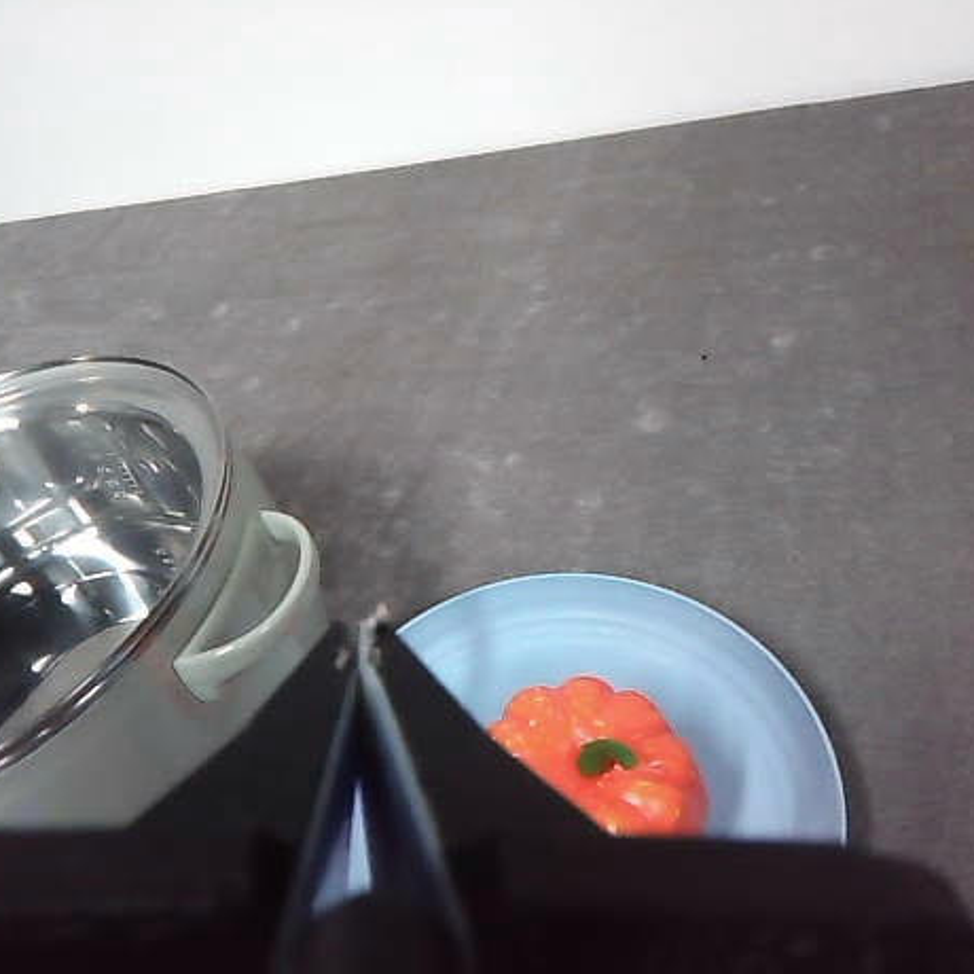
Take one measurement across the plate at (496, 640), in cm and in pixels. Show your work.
Real span ~ 16.7 cm
Edges: (453, 597), (842, 786)
Span in pixels = sqrt((842 - 453)**2 + (786 - 597)**2) = 432 px
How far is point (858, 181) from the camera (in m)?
0.603
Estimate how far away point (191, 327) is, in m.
0.740
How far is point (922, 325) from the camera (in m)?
0.495
